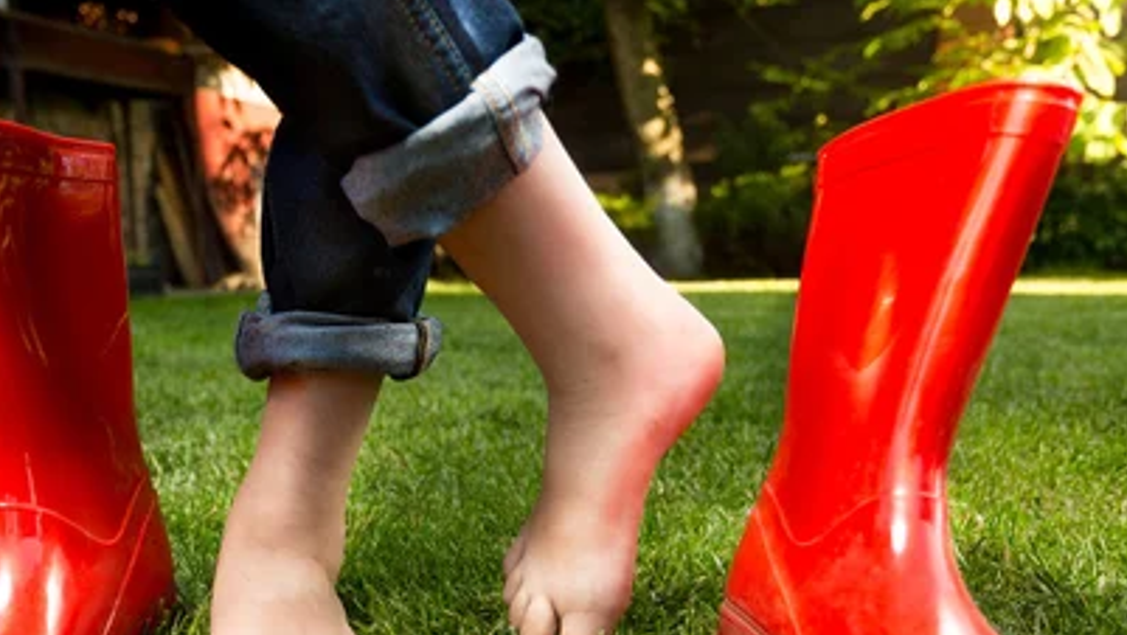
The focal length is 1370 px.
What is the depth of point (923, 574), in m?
0.513
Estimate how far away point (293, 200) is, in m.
0.633
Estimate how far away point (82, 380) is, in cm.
63.8
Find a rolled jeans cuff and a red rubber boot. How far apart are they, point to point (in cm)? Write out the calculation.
Rolled jeans cuff: pixel (456, 153), depth ≈ 54.4 cm
Red rubber boot: pixel (883, 479), depth ≈ 54.0 cm
Gap in the image plane ≈ 21.2 cm
Depth gap = 54.4 - 54.0 = 0.4 cm
Distance = √(gap in the image plane² + depth gap²) = √(21.2² + 0.4²) = 21.2 cm
